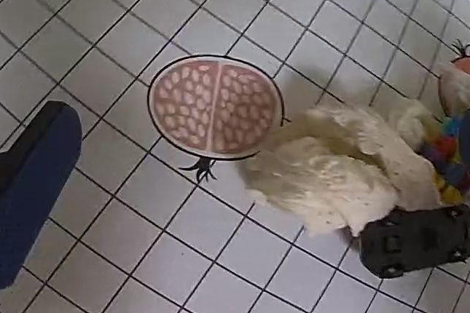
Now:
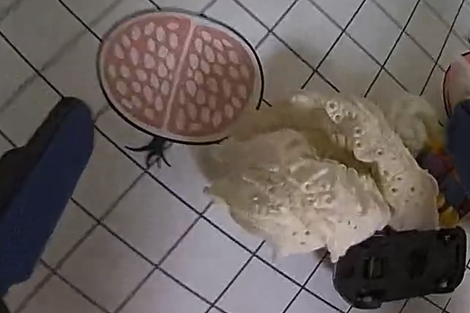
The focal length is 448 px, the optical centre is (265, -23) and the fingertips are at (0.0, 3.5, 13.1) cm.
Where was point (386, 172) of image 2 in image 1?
[388, 160]
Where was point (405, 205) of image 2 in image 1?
[408, 185]
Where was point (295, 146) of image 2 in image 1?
[311, 147]
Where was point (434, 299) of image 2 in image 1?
[453, 271]
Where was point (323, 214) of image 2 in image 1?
[338, 193]
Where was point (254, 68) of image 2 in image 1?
[274, 94]
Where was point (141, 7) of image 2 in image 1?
[177, 56]
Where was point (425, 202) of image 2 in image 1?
[425, 183]
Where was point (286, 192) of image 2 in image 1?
[308, 179]
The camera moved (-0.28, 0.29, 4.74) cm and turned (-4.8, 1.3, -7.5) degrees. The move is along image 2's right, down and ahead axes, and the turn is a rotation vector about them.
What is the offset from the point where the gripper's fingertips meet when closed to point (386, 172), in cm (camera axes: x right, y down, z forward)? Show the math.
Same point in image 1: (388, 160)
Lens distortion: significant, but it mostly cancels in the depth
With the camera's turn undone = (388, 160) rotated by (4.8, -1.3, 7.5) degrees = (352, 130)
Disparity in y = 130 - 172 = -42 px
Pixels from centre = 130 - (-23) = 153 px
Depth = (focal length · move down - pixels from centre · move ahead) / disparity = (448 · 0.29 - 153 · 4.74) / (-42) = (129.92 - 725.22) / (-42) = -595.3 / (-42) = 14.2 cm
Right of the camera ≈ 4.2 cm
Down from the camera ≈ 6.9 cm
Offset = (right, down, depth) - fingertips = (4.2, 6.9, 14.2) - (0.0, 3.5, 13.1) = (4.2, 3.4, 1.1) cm
Would the fingertips close on that exact spot? no
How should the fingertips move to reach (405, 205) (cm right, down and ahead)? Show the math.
Same point in image 1: (408, 185)
Lens distortion: significant, but it mostly cancels in the depth
With the camera's turn undone = (408, 185) rotated by (4.8, -1.3, 7.5) degrees = (367, 155)
Disparity in y = 155 - 205 = -50 px
Pixels from centre = 155 - (-23) = 178 px
Depth = (focal length · move down - pixels from centre · move ahead) / disparity = (448 · 0.29 - 178 · 4.74) / (-50) = (129.92 - 843.72) / (-50) = -713.8 / (-50) = 14.3 cm
Right of the camera ≈ 5.1 cm
Down from the camera ≈ 8.4 cm
Offset = (right, down, depth) - fingertips = (5.1, 8.4, 14.3) - (0.0, 3.5, 13.1) = (5.1, 4.9, 1.2) cm
Would the fingertips close on that exact spot? no
